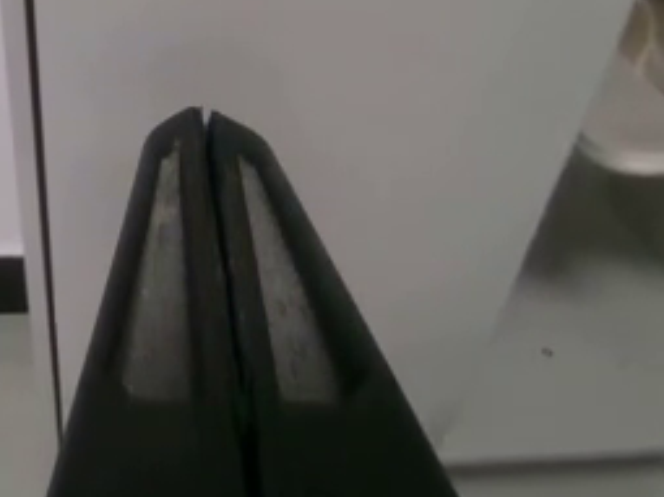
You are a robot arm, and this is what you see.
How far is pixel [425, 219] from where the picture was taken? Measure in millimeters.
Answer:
438 mm.
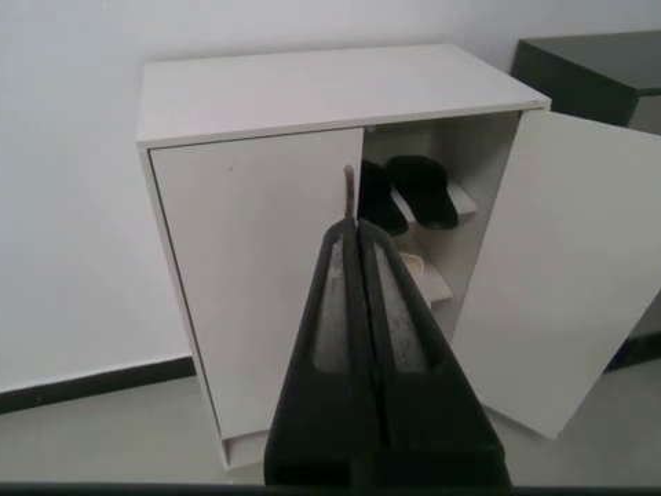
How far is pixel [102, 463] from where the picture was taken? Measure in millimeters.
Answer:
994 mm.
